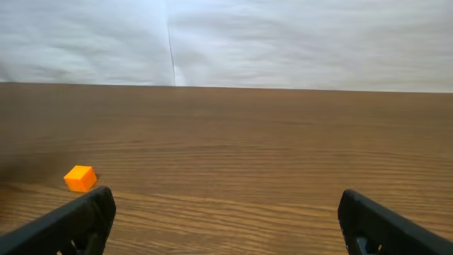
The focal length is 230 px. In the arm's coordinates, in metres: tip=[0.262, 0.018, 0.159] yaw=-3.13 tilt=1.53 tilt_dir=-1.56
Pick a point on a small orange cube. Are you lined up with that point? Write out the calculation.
Small orange cube: pixel (81, 179)
Where the gripper would land if lowered vertically: below the picture
Gap right in the picture ≈ -0.207 m
Gap up in the picture ≈ 0.167 m
Picture right, in the arm's axes = (cos(yaw), sin(yaw)) = (cos(-3.13), sin(-3.13)) = (-1.000, -0.012)
Picture up, in the arm's axes = (-sin(yaw), cos(yaw)) = (0.012, -1.000)
Move = gap right · picture right + gap up · picture up = -0.207 · (-1.000, -0.012) + 0.167 · (0.012, -1.000) = (0.209, -0.165) m
Target = tip + move = (0.262, 0.018) + (0.209, -0.165) = (0.471, -0.147) m
Length of the move = √(0.209² + (-0.165)²) = 0.266 m
Lined up (within 0.02 m)? 0.266 ≥ 0.02, so no
